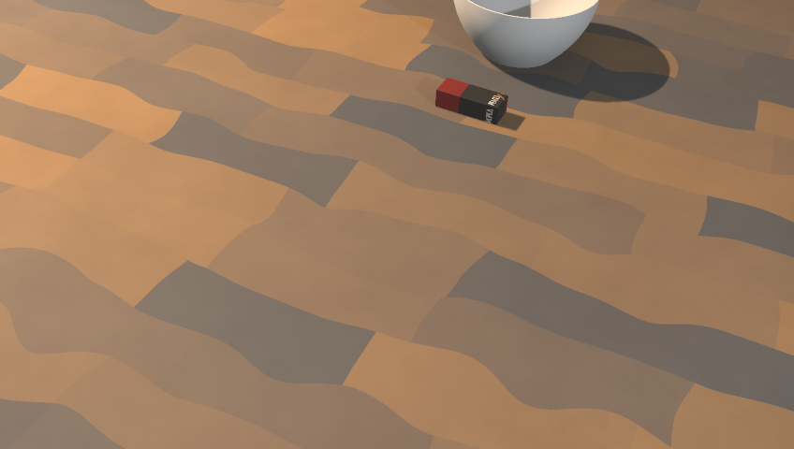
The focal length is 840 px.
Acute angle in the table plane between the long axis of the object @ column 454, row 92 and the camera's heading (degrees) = 64
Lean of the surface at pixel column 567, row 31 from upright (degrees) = 14
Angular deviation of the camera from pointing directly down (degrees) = 48
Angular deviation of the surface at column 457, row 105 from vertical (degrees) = 0
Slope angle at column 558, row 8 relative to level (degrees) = 60
